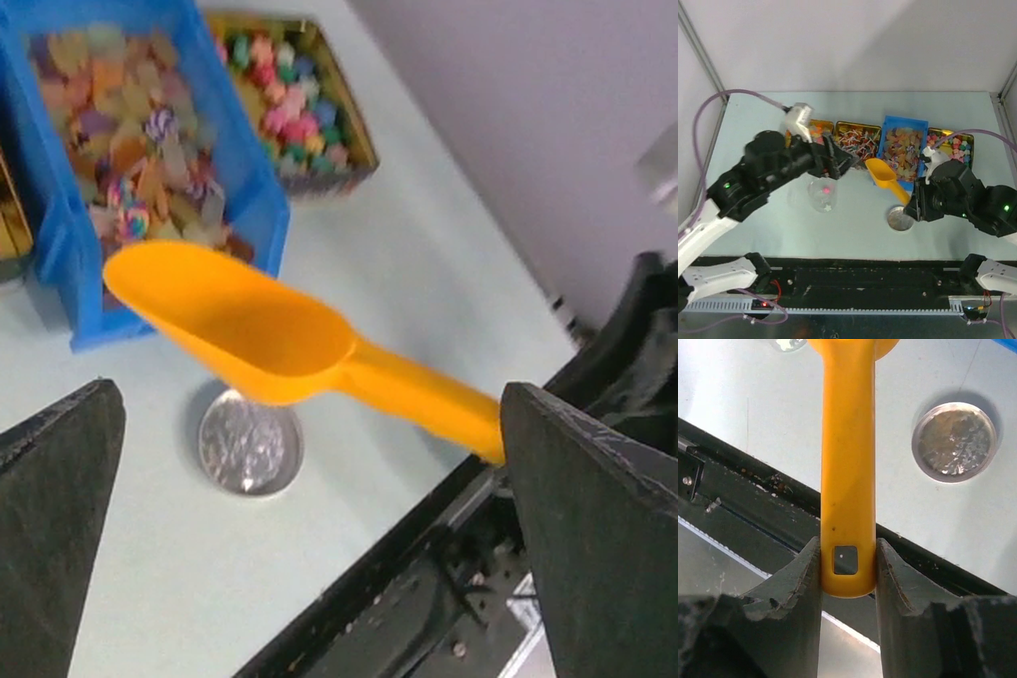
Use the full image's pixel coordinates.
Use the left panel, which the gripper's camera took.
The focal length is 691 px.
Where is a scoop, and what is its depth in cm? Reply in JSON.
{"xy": [243, 326], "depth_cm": 32.6}
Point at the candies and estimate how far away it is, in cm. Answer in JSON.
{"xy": [130, 124], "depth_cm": 49.5}
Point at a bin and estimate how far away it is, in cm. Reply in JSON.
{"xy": [26, 172], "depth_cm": 47.6}
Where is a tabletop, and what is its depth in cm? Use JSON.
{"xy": [386, 250], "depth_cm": 68.2}
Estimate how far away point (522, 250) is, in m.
0.810
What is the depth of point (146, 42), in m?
0.528
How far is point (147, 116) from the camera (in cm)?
50.1
